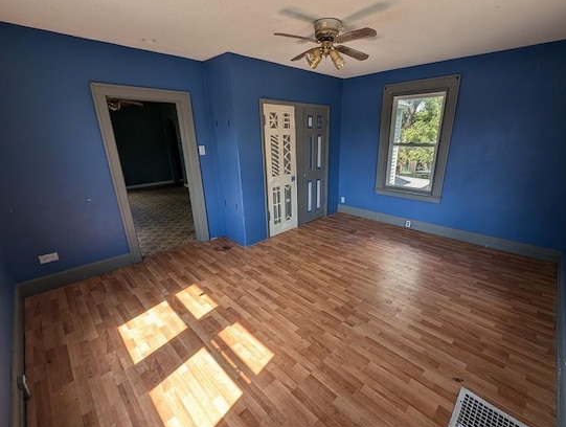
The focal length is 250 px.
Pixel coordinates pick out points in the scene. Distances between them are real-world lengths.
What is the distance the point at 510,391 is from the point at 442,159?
9.74 ft

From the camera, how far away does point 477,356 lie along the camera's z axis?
1798 millimetres

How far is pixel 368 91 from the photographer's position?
13.9 feet

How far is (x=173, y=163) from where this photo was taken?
27.4ft

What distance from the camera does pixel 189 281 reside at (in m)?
2.99

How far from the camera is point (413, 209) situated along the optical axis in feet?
13.4

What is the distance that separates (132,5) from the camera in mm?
1949

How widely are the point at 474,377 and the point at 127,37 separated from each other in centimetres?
410

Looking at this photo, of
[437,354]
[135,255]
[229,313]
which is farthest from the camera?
[135,255]

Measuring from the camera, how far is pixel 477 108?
3172 mm

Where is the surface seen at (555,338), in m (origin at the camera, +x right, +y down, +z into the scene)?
(2.19, 1.01, 1.88)

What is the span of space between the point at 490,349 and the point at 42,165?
4.31m

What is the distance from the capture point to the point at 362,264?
10.4 ft

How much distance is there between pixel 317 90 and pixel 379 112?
1100 millimetres

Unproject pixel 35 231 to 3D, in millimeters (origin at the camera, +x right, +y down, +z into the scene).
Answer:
(-2485, 185, 2778)

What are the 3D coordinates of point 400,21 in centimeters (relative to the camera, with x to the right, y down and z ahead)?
(101, -163, 210)

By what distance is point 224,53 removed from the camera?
3089 millimetres

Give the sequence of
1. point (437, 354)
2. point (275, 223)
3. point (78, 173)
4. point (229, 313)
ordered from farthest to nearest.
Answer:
1. point (275, 223)
2. point (78, 173)
3. point (229, 313)
4. point (437, 354)

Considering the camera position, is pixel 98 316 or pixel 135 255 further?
pixel 135 255

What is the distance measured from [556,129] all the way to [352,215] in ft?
10.00

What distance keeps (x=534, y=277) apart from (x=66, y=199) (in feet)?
17.0

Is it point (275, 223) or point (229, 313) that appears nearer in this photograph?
point (229, 313)
